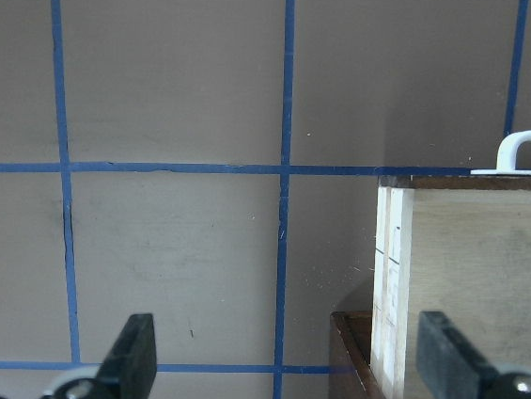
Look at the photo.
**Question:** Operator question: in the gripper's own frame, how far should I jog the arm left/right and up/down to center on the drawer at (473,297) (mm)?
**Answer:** right 170, then down 79

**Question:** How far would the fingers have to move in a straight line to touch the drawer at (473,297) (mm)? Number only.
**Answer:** 279

